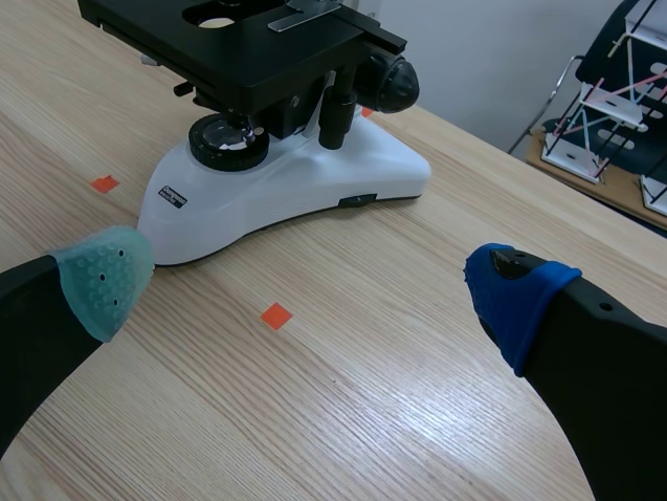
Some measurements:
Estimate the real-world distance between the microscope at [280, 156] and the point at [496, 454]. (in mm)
Roughly 298 mm
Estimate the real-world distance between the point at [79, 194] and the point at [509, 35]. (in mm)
Roughly 1307 mm
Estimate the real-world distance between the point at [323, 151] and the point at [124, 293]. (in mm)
Roughly 305 mm
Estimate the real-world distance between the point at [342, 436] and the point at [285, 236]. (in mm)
Roughly 189 mm
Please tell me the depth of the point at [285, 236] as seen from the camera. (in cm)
Roughly 40.0 cm
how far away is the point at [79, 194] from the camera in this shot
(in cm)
Roughly 38.4 cm
